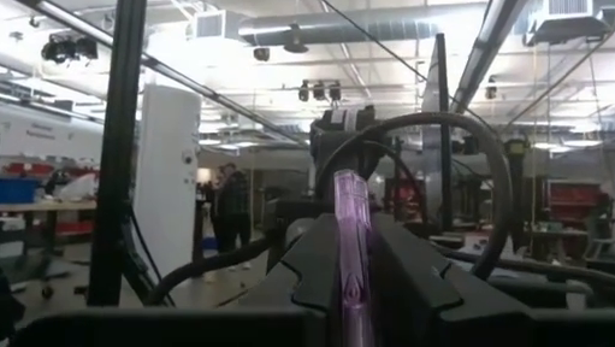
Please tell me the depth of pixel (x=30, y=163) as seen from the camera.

Its depth is about 4676mm.

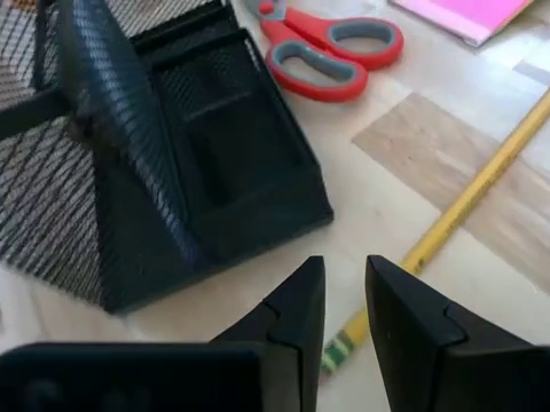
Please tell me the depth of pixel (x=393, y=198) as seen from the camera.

Its depth is about 161mm.

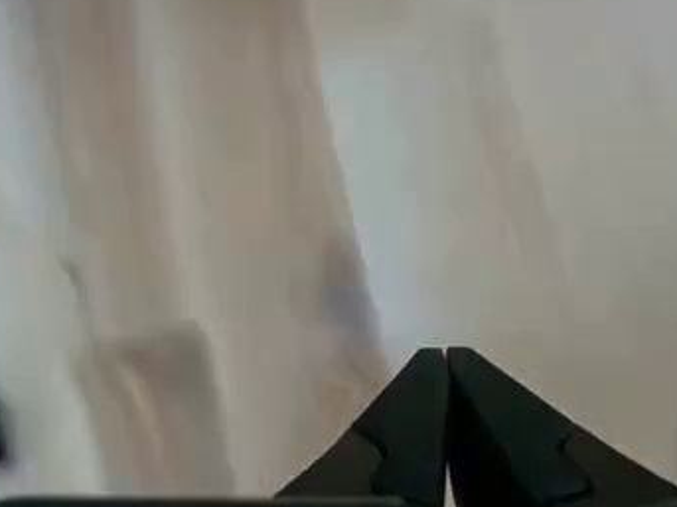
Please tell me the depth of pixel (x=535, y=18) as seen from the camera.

Its depth is about 148mm.

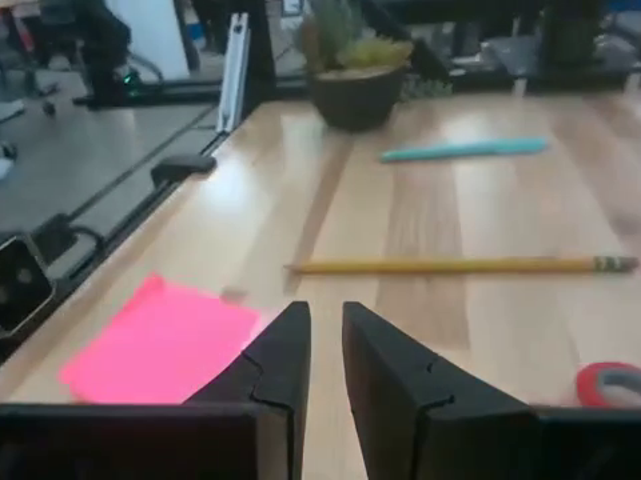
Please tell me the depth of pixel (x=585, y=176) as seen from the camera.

Its depth is about 334mm.

